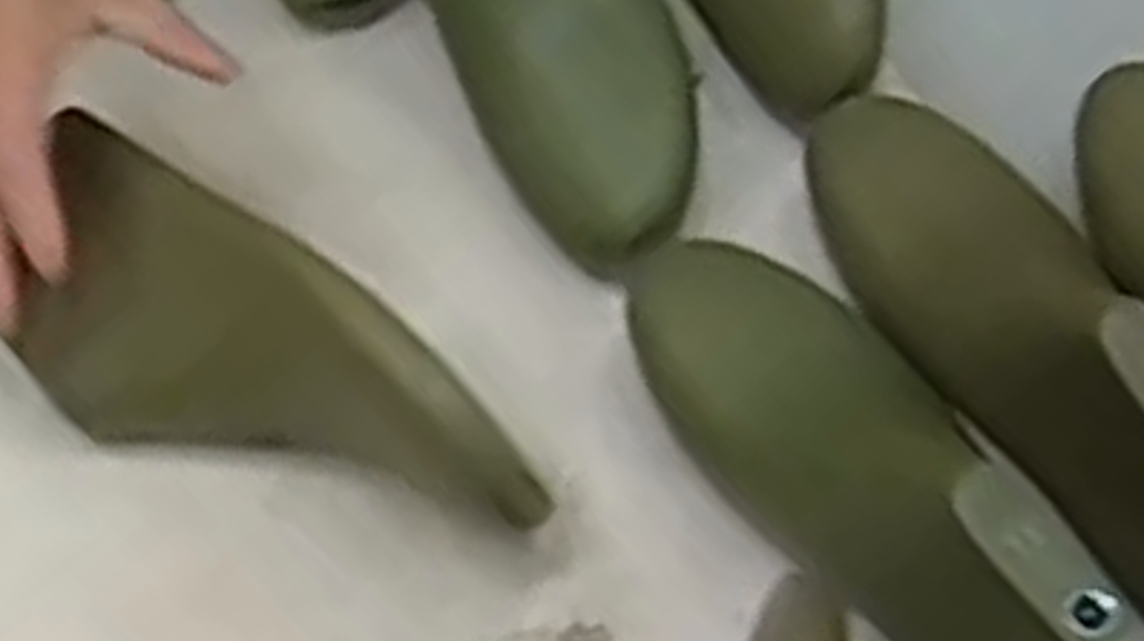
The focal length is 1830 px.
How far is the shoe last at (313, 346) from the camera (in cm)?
66.8
